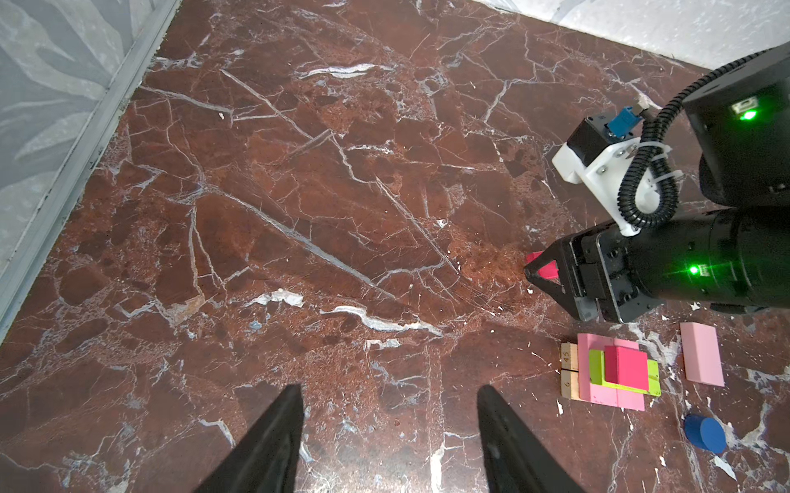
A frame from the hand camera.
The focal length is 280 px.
(1) For the shortest reach from an image edge to the red cube seen at (629, 366), should the arm enter from the right or left edge?
Solution: Right.
(2) Reading the picture as a north-up map, is the loose pink bar seen at (702, 355) further south than the blue disc?
Solution: No.
(3) For someone facing the lens head-on, which arm, right or left, would have to reach across their body to touch the lime-green bar seen at (595, 370)?
Solution: Right.
